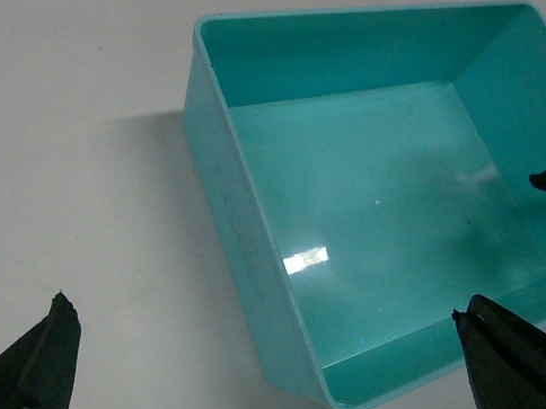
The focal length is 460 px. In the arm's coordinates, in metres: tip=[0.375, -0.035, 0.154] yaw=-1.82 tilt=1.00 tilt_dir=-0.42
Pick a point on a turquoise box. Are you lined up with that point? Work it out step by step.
Turquoise box: pixel (369, 143)
Spot straight below the gripper: (169, 396)
Error right in the image ≈ 0.168 m
Error up in the image ≈ 0.210 m
Image right, in the arm's axes = (cos(yaw), sin(yaw)) = (cos(-1.82), sin(-1.82)) = (-0.247, -0.969)
Image up, in the arm's axes = (-sin(yaw), cos(yaw)) = (0.969, -0.247)
Move = error right × image right + error up × image up = 0.168 × (-0.247, -0.969) + 0.210 × (0.969, -0.247) = (0.162, -0.215) m
New position = tip + move = (0.375, -0.035) + (0.162, -0.215) = (0.537, -0.250) m
Length of the move = √(0.162² + (-0.215)²) = 0.269 m
Lined up (within 0.02 m)? 0.269 ≥ 0.02, so no
